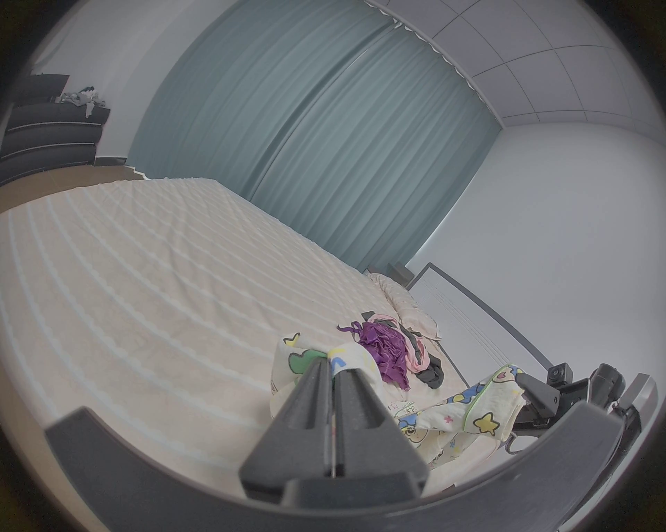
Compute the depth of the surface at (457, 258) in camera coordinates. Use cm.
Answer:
About 139.2 centimeters.
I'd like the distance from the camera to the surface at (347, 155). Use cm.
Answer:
About 141.1 centimeters.
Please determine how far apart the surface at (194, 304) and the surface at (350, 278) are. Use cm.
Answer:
About 97.7 centimeters.
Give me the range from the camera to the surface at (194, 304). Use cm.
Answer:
About 32.1 centimeters.
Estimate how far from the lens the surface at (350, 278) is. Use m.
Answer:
About 1.205 meters.
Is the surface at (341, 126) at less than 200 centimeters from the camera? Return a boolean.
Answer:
True
